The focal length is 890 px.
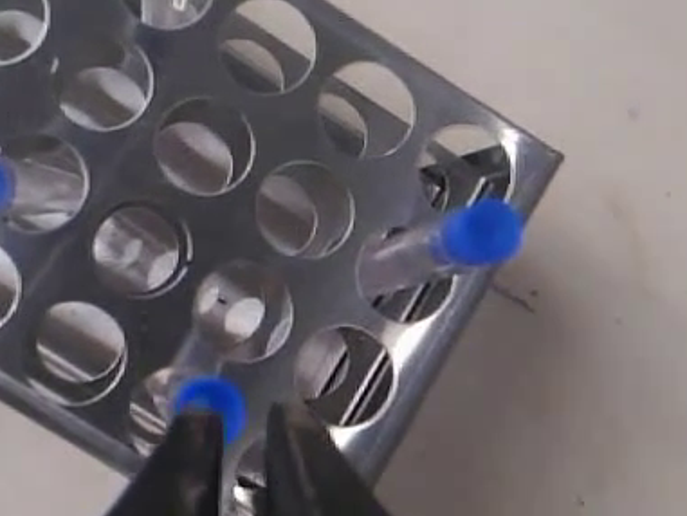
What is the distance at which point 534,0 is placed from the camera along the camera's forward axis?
0.304m

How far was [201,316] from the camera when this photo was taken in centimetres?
19.2

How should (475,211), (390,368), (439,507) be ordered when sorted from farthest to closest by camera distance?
(439,507) → (390,368) → (475,211)

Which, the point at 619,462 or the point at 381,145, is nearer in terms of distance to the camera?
the point at 381,145

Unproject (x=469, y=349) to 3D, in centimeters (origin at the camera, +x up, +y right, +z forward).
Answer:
(-2.9, 4.0, 29.6)

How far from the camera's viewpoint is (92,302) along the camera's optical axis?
18.6cm

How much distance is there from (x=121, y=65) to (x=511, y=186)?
0.301ft

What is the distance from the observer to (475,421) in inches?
11.63

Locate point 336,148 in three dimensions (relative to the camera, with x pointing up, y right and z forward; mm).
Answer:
(25, -2, 201)

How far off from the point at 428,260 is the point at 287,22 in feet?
0.214

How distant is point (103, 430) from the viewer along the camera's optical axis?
186 millimetres

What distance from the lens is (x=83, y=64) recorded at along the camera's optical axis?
7.40 inches

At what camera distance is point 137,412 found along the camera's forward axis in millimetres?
187

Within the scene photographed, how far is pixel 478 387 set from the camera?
0.296 meters

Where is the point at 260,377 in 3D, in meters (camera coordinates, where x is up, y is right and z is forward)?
(-0.026, -0.018, 0.191)

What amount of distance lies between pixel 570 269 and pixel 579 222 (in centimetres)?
1.6

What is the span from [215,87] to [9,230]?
0.054 meters

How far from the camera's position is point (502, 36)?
0.301 metres

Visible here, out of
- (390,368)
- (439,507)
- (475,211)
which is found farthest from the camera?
(439,507)

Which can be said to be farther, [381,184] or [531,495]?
[531,495]

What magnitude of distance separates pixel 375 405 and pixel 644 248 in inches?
5.83

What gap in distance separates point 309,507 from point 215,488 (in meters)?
0.011

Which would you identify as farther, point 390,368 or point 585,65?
point 585,65
